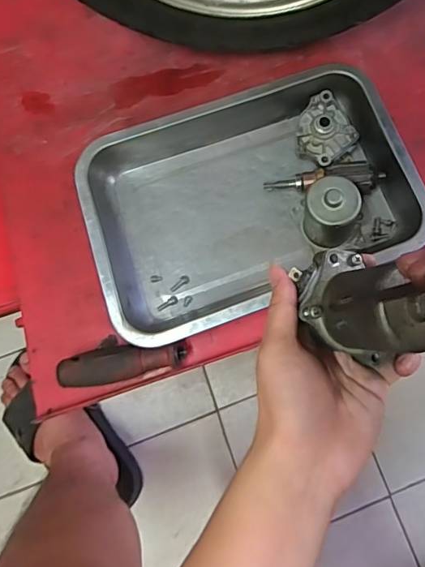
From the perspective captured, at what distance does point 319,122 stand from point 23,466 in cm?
69.5

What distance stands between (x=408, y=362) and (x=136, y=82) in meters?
0.42

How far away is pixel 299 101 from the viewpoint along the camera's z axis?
1.623 feet

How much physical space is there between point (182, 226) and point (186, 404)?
0.38 meters

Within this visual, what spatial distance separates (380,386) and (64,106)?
44.3 cm

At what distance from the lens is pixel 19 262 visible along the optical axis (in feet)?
1.69

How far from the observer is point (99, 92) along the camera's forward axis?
0.53 metres

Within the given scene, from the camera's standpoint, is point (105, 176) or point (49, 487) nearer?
point (105, 176)

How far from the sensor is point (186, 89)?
1.719 ft

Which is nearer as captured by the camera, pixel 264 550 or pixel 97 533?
pixel 264 550

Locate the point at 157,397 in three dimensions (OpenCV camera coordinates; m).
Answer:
(-0.081, 0.171, 0.801)

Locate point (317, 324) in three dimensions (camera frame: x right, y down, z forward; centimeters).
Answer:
(6.8, 2.5, 31.0)

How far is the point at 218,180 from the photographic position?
50.0cm

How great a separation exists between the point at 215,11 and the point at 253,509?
0.43m

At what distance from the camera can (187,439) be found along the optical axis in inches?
30.61

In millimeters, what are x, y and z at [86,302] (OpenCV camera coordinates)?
(-124, 15, 507)

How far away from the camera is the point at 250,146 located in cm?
49.7

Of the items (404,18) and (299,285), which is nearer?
(299,285)

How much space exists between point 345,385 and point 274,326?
67 mm

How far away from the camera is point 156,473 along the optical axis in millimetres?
770

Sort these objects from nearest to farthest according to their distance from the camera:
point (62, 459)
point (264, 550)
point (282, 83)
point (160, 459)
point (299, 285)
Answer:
point (264, 550) < point (299, 285) < point (282, 83) < point (62, 459) < point (160, 459)

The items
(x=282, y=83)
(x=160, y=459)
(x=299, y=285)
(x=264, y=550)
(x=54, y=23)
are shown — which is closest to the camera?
(x=264, y=550)

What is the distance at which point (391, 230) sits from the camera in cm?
46.3
